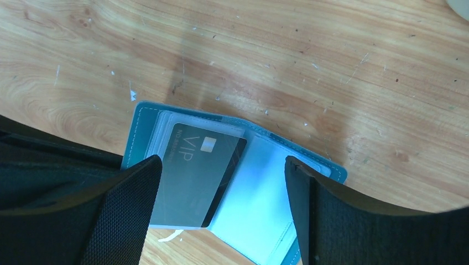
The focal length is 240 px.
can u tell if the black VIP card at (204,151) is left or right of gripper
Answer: Left.
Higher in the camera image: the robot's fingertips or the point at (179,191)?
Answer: The robot's fingertips.
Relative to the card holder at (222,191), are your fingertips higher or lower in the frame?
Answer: Higher.
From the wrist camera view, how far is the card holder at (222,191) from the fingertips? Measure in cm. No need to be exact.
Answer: 5 centimetres.
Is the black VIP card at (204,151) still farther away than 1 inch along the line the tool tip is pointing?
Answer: No.
